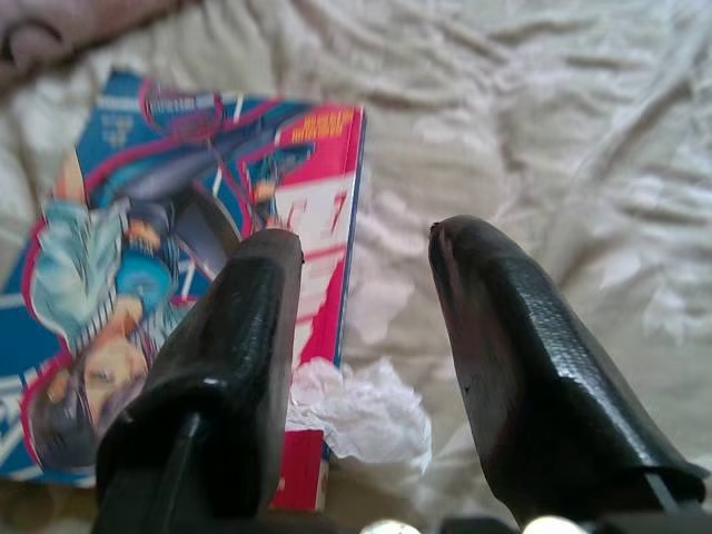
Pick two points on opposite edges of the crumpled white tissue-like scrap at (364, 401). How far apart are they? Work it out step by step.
Physical size ~ 3.7 cm
Edge pixels: (355, 460), (370, 365)
Size in the image = sqrt((370 - 355)**2 + (460 - 365)**2) = 96 px
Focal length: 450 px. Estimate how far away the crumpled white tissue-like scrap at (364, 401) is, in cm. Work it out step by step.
Depth = focal length * physical size / size in the image = 450 * 3.7 / 96 = 17.3 cm
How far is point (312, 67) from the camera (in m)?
0.29
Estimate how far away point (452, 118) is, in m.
0.28
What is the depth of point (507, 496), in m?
0.07
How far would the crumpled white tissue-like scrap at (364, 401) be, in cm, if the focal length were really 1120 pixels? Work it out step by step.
Depth = focal length * physical size / size in the image = 1120 * 3.7 / 96 = 43.2 cm
